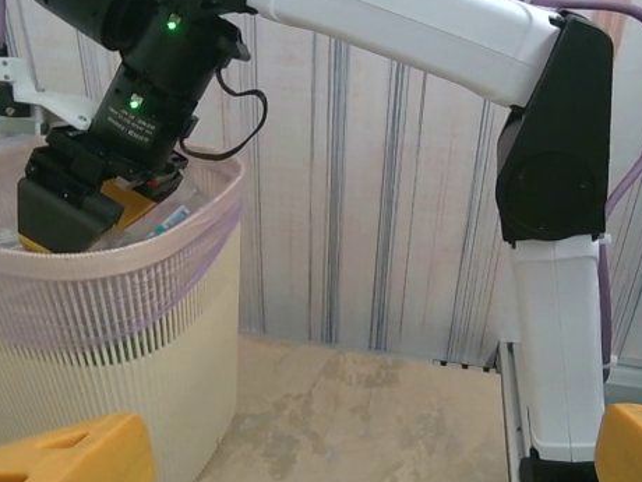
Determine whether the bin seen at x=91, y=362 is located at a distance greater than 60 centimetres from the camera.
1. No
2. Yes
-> 1.
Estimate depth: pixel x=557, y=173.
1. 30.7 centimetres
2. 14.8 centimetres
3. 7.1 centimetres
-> 1.
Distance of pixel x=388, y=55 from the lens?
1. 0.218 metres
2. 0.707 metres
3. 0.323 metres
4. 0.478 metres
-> 3.
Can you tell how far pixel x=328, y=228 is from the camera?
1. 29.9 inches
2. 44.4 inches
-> 1.
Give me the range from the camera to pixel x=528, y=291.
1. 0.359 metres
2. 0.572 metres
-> 1.
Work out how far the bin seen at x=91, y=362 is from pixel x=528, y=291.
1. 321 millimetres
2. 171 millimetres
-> 1.
